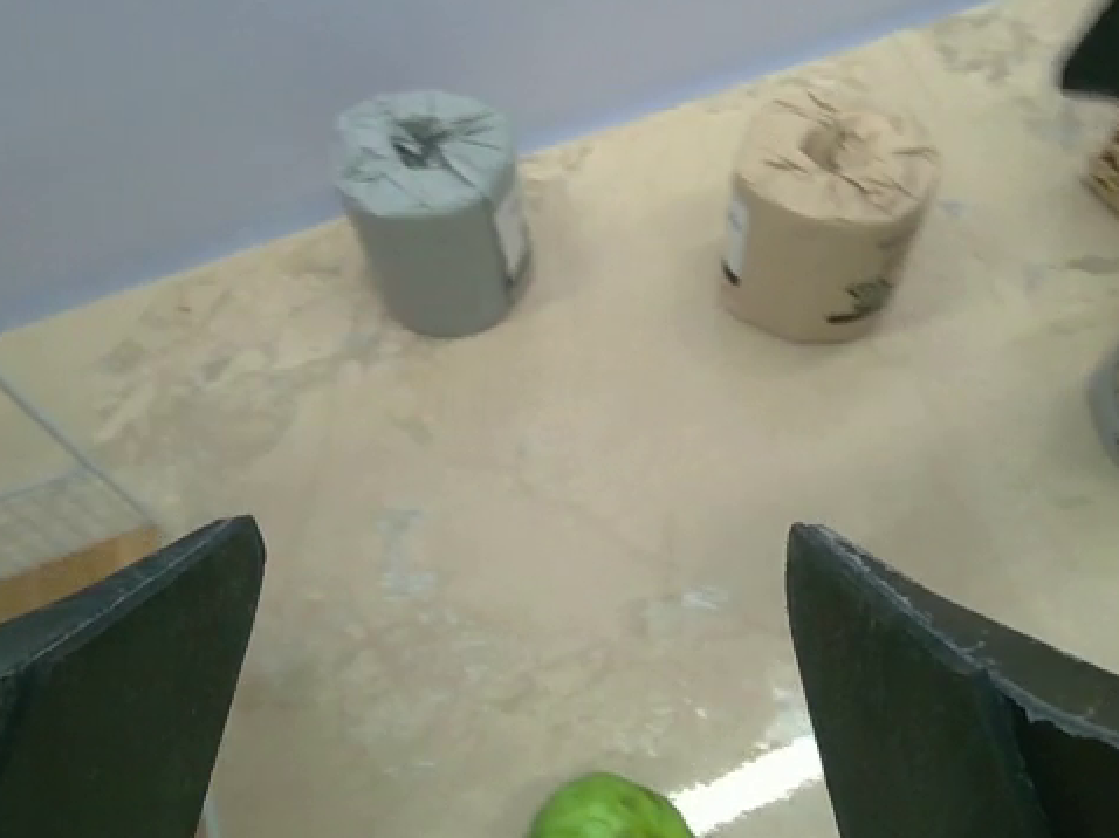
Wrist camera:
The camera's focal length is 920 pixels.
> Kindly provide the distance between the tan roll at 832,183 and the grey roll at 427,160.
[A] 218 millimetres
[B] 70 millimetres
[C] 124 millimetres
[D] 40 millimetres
A
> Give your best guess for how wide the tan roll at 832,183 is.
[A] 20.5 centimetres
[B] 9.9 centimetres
B
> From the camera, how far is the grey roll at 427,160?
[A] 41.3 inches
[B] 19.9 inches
B
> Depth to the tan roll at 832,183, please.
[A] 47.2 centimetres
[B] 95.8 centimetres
A
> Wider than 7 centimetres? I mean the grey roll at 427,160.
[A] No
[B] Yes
B
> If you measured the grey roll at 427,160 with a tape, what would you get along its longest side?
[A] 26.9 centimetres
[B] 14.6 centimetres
B
